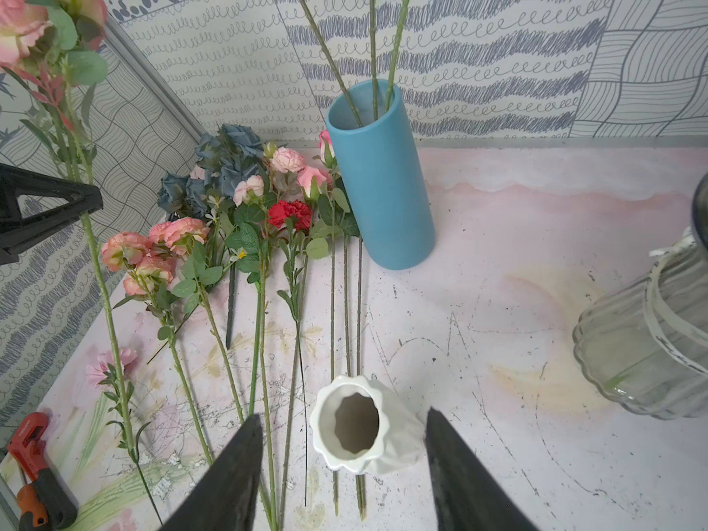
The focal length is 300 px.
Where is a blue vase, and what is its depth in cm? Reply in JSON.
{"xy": [375, 150], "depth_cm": 26.4}
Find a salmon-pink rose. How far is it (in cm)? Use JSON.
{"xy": [124, 249], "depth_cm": 51.6}
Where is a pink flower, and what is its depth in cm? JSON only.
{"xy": [286, 161], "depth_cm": 50.1}
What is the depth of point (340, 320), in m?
0.416
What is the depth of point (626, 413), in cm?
27.5
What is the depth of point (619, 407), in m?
0.278
